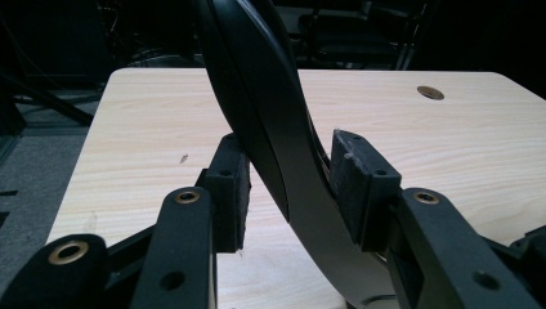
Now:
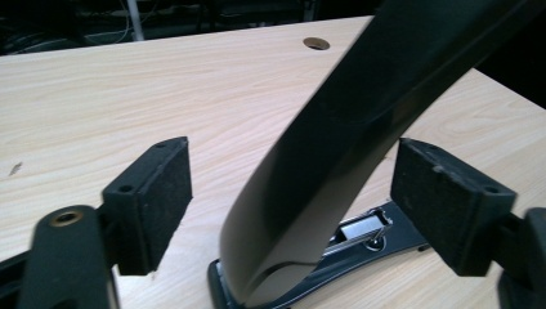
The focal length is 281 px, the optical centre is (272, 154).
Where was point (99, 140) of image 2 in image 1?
hidden
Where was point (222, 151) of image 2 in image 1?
hidden
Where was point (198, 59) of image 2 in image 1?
[322, 92]
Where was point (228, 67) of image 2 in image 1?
[348, 103]
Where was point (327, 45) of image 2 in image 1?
[441, 96]
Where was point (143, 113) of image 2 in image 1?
hidden
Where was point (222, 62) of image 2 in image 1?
[342, 97]
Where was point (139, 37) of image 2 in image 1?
hidden
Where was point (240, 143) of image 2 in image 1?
hidden
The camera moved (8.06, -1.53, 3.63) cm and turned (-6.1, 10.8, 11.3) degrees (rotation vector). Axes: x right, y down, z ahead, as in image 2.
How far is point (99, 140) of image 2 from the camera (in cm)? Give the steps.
Same point in image 1: hidden, so can't triangulate
Depth by eye ~ 29.5 cm
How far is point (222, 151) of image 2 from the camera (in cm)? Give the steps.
Same point in image 1: hidden, so can't triangulate
Depth by eye ~ 30.5 cm
